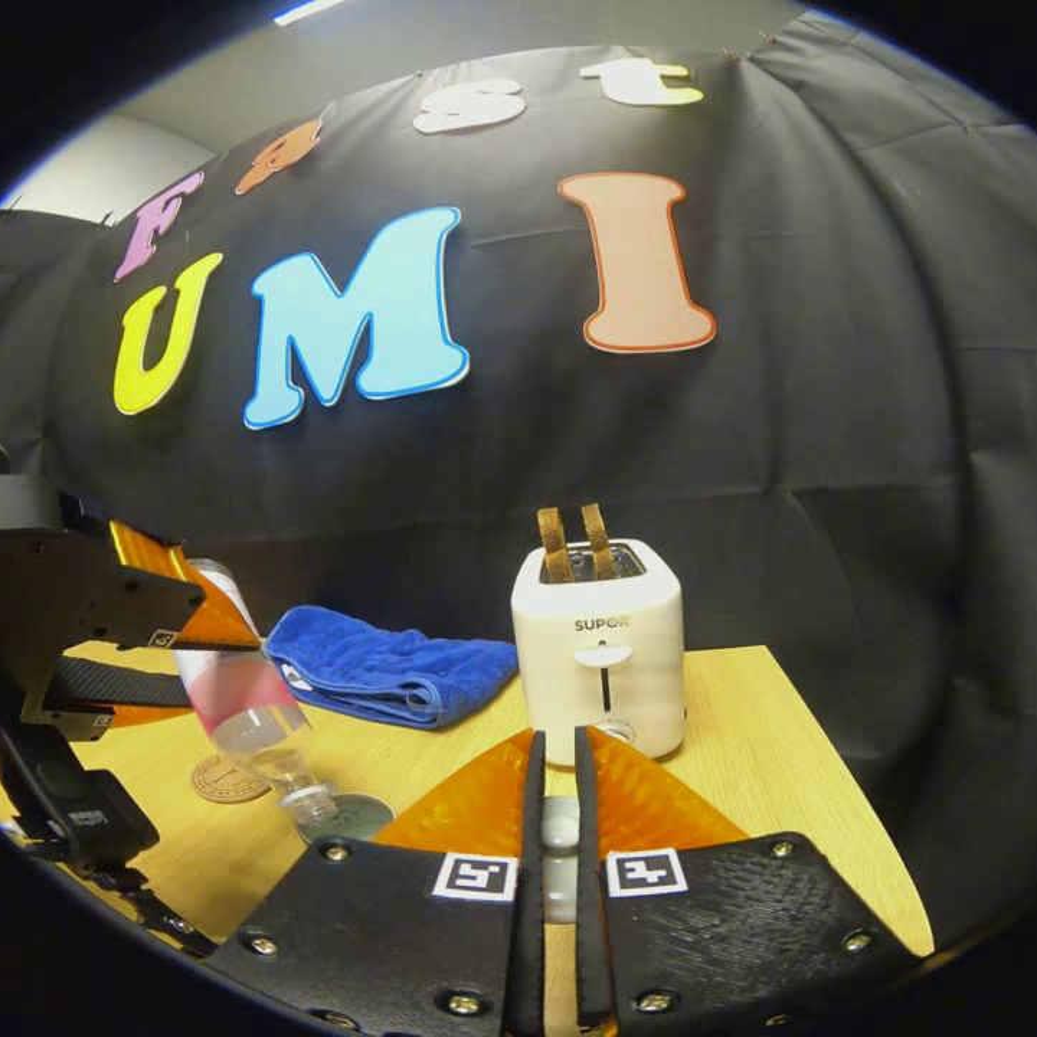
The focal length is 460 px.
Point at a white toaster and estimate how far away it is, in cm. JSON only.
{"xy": [599, 638], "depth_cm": 29.2}
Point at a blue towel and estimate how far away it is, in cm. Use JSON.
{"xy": [408, 679], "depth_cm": 42.2}
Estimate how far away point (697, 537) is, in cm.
51.7
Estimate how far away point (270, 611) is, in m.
0.60
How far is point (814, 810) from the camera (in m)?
0.22
